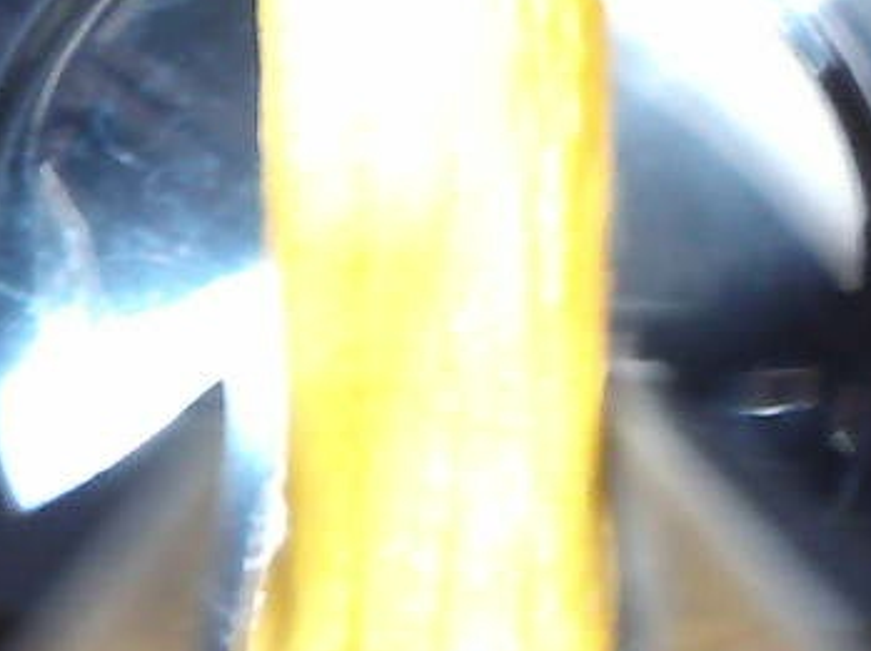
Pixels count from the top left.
Question: Say the move that gets the fingers lined up with the yellow corn at pixel <433, 148>.
1. 1 mm to the left / 36 mm down 2. 1 mm to the left / 36 mm up
Answer: 2. 1 mm to the left / 36 mm up

